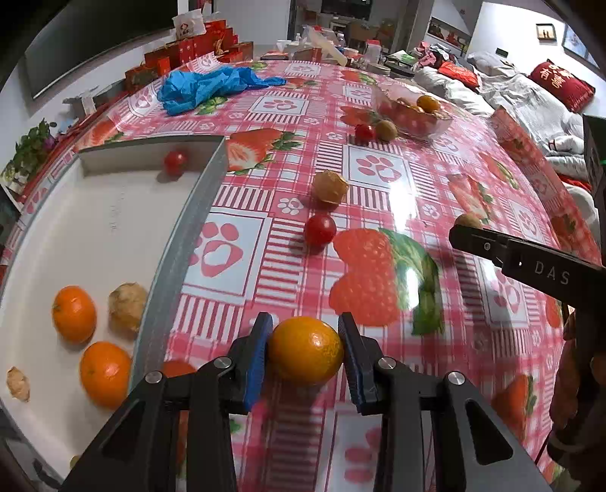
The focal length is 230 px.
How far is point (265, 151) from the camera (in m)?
0.214
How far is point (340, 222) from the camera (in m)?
0.174
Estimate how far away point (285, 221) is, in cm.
16.9
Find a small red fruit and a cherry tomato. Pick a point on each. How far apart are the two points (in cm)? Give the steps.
Small red fruit: pixel (364, 134), depth ≈ 22.9 cm
Cherry tomato: pixel (320, 228), depth ≈ 14.8 cm
Gap across the image ≈ 13.2 cm
Depth gap = 22.9 − 14.8 = 8.1 cm
Distance = √(gap across the image² + depth gap²) = √(13.2² + 8.1²) = 15.5 cm
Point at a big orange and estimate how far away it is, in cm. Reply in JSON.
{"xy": [303, 347], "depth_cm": 9.1}
